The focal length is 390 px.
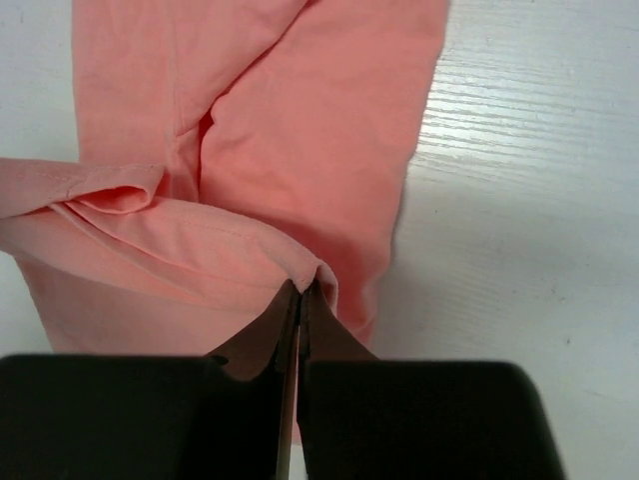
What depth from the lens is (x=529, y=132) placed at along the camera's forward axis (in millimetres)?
193

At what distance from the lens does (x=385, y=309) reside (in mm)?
230

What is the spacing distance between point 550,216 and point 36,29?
344mm

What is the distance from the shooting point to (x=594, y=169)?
188 mm

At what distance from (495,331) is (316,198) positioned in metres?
0.123

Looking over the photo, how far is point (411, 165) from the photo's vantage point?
0.694ft

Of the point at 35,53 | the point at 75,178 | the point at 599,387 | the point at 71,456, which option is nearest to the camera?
the point at 71,456

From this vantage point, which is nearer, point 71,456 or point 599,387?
point 71,456

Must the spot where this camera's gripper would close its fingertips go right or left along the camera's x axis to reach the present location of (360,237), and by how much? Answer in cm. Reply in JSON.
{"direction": "right", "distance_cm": 2.9}

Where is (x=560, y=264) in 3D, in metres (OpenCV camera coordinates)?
(0.124, 0.010, 0.200)

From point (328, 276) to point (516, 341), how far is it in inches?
5.17

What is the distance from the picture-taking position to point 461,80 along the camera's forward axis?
0.647ft

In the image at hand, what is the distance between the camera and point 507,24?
0.187 metres

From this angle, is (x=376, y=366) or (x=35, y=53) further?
(x=35, y=53)

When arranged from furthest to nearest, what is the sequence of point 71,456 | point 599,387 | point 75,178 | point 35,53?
point 35,53
point 599,387
point 75,178
point 71,456

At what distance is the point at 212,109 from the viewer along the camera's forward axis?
22.2 cm

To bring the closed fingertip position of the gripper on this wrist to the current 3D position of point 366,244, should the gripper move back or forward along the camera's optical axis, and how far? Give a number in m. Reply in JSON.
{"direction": "forward", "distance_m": 0.067}

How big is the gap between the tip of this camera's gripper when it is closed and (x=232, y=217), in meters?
0.047

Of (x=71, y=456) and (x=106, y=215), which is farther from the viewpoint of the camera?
(x=106, y=215)

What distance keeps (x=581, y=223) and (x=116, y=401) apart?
0.723ft

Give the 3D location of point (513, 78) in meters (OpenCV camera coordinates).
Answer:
(0.095, -0.082, 0.191)

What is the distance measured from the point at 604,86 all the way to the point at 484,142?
5.6 centimetres

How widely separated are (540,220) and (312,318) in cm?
15.3

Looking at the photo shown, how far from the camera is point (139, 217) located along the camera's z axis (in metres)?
0.171

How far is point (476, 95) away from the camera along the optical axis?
197 mm

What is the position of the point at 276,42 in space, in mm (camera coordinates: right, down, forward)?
(-24, -111, 212)

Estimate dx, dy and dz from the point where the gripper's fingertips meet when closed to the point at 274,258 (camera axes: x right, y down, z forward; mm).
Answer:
(-12, -12, 6)
